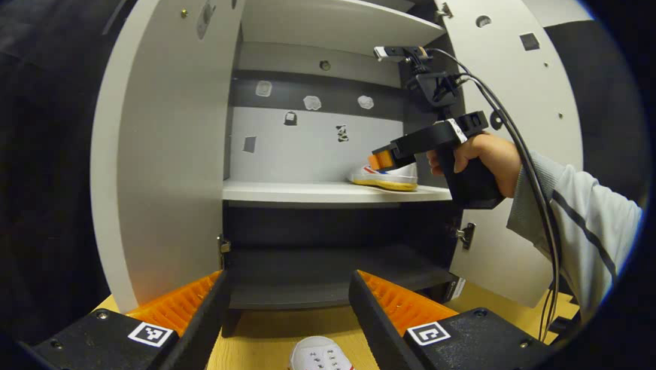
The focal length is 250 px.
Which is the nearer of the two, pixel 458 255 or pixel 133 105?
pixel 133 105

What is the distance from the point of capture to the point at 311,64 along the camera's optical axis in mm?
562

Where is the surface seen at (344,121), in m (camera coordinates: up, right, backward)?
(0.186, 0.046, -0.608)

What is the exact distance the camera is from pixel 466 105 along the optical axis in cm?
40.6

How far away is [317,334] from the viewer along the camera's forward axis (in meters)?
0.366

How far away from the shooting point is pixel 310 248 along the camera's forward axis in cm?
55.0

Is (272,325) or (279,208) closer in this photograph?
(272,325)

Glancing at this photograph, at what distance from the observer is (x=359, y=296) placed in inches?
5.21

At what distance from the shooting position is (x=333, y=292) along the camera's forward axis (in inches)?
14.09

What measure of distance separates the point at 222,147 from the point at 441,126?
26.7cm

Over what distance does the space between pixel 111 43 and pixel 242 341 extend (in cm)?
95.7

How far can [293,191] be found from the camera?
33.4 cm

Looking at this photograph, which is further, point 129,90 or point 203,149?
point 203,149

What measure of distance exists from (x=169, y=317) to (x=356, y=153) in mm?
597

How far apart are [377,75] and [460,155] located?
0.482 m

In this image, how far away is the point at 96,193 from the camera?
0.056 meters

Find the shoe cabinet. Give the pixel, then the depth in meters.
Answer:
(168, 145), 0.108 meters

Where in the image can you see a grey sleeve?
[582,228]

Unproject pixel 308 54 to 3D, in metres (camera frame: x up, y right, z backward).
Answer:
(0.394, -0.038, -0.555)
